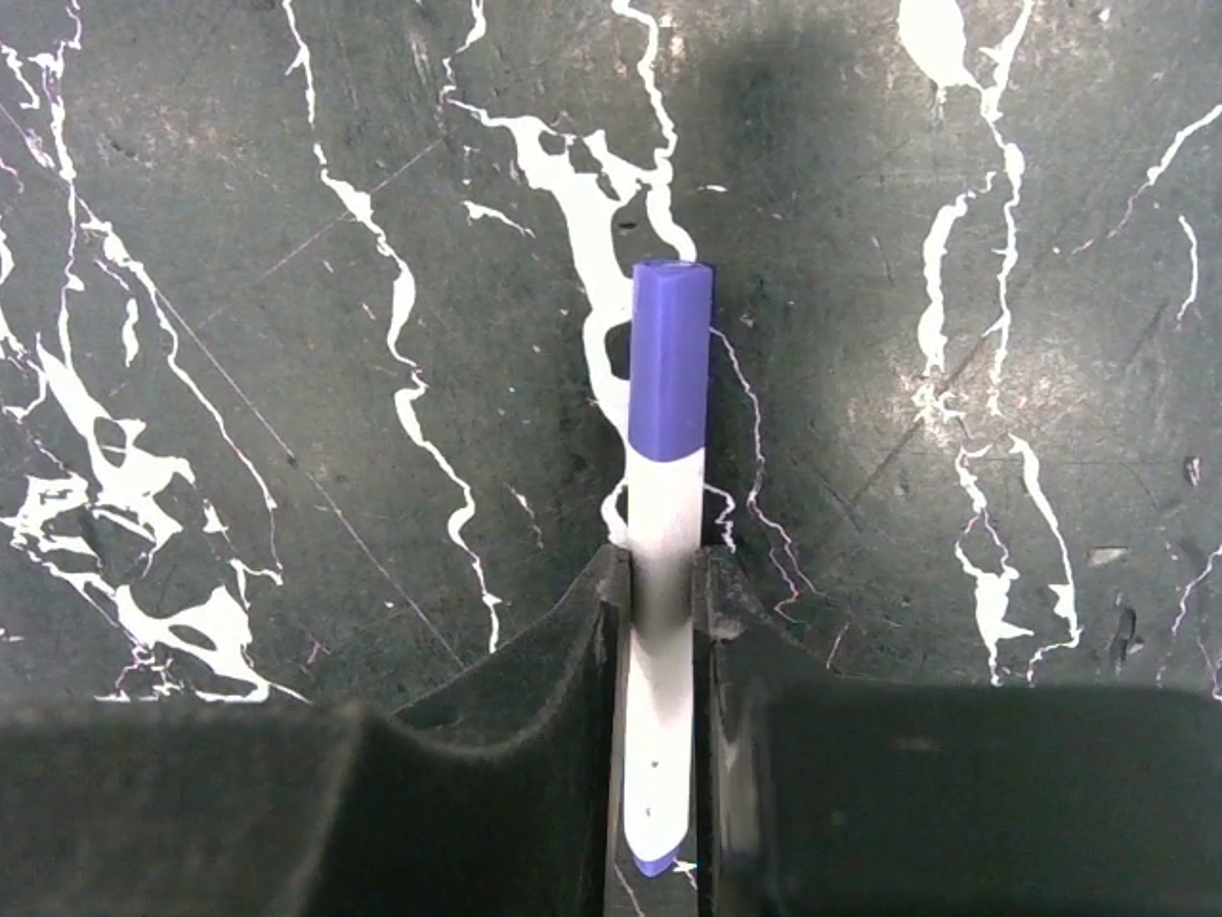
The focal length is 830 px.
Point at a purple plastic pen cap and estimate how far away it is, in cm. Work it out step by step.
Location: (673, 285)
Edge pixels: (663, 461), (674, 261)
Apparent size = √((674 - 663)² + (461 - 261)²) = 200 px
Physical size ≈ 3.1 cm
Depth = focal length · physical size / apparent size = 830 · 3.1 / 200 = 12.9 cm
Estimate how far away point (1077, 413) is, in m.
0.136
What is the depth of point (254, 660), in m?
0.169
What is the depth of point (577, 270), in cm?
13.3
